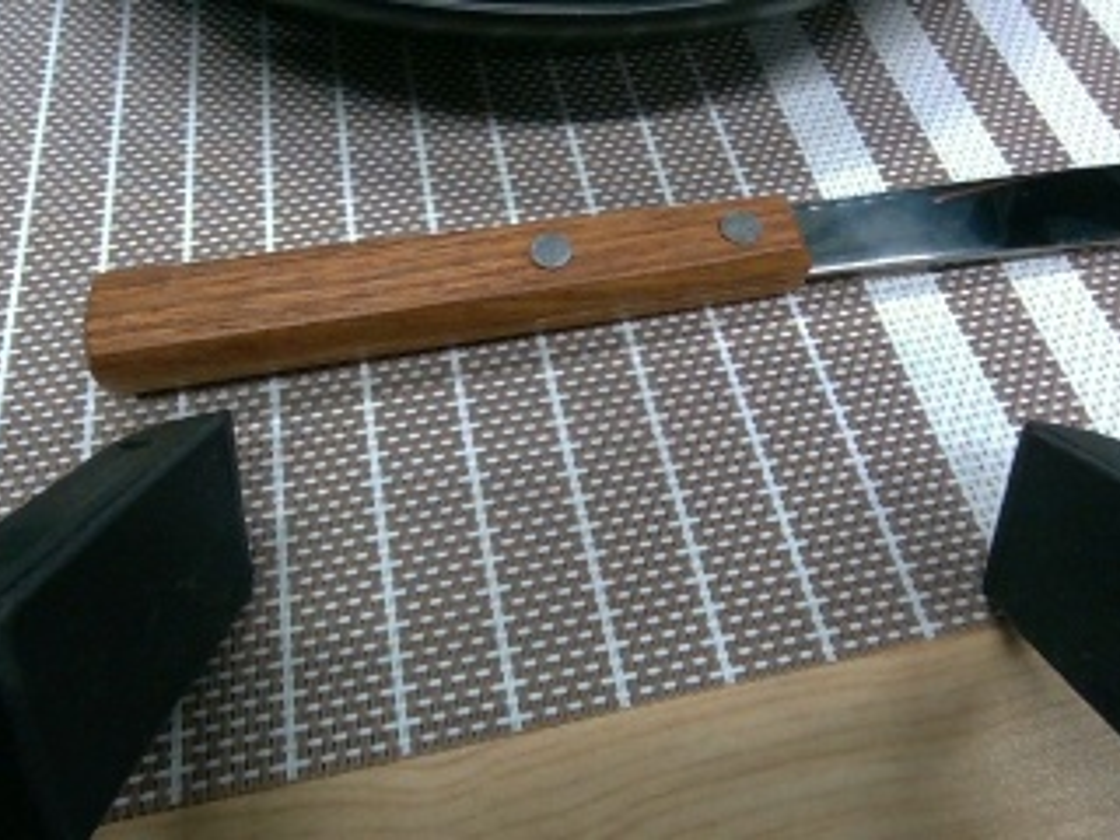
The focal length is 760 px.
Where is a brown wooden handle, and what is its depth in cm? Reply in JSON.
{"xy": [229, 320], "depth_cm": 9.6}
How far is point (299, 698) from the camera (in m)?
0.088
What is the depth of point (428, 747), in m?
0.086
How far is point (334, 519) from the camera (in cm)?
9.7
